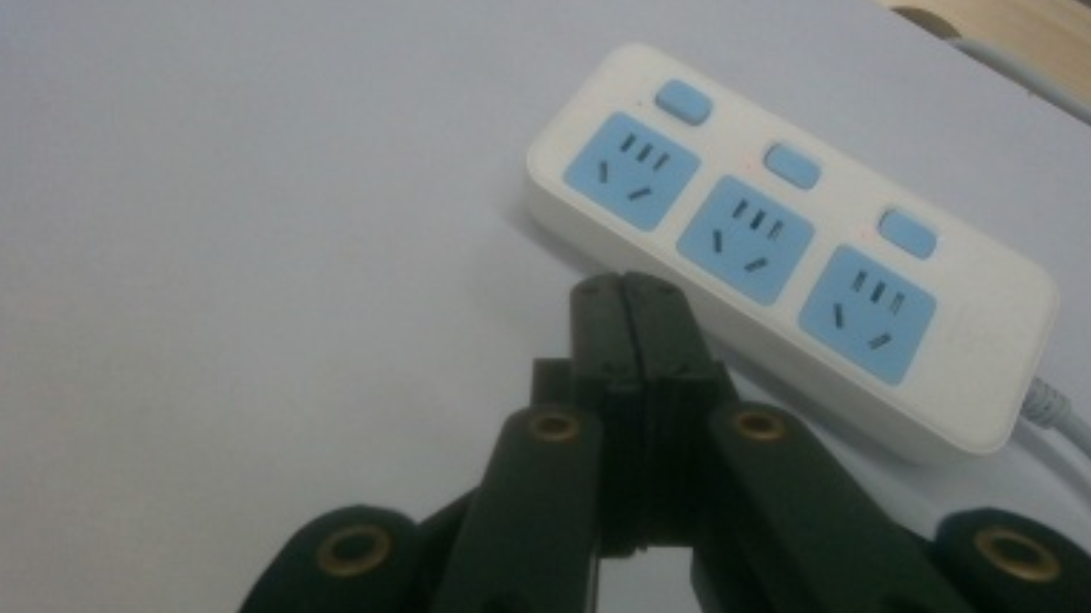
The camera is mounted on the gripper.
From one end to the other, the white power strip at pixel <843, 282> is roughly 16.3 centimetres.
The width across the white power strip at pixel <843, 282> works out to 7.4 centimetres.
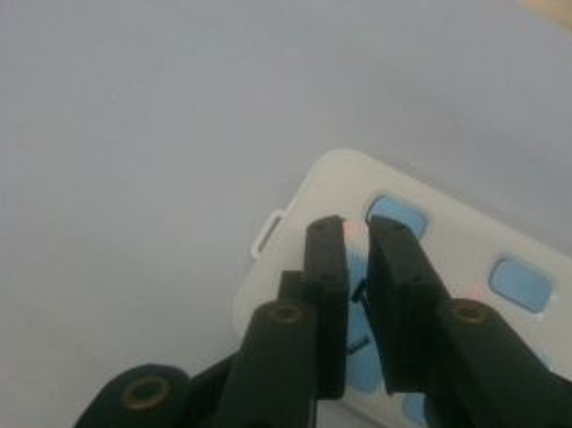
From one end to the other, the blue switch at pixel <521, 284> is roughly 1.9 centimetres.
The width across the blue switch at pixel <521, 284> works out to 1.2 centimetres.
